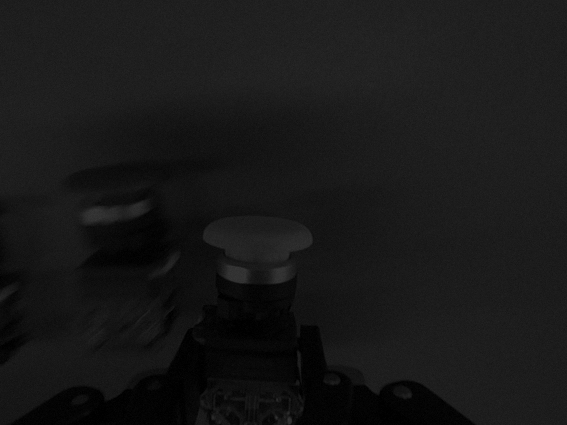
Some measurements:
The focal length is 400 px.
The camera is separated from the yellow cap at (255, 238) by one hundred thirty-nine millimetres.
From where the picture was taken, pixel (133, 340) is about one hundred seventy-seven millimetres away.
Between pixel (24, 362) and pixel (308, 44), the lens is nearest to pixel (308, 44).
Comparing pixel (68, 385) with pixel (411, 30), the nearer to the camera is pixel (411, 30).
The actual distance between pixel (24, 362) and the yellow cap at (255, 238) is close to one hundred sixty-three millimetres.
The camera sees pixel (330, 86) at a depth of one hundred seventy-five millimetres.
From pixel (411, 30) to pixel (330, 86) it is forty-one millimetres.
